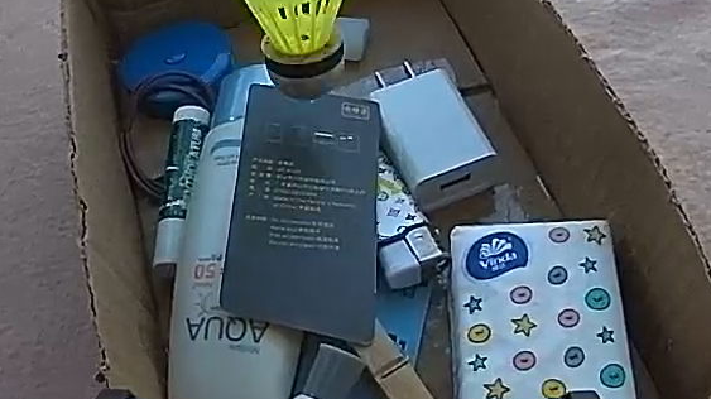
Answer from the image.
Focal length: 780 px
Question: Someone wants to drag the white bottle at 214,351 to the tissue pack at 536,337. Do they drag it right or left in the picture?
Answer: Right

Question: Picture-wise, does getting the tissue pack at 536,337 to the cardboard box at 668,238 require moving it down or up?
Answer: Up

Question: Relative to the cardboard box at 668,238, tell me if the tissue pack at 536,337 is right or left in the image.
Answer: Left

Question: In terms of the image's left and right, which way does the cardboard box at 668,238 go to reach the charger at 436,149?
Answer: Left

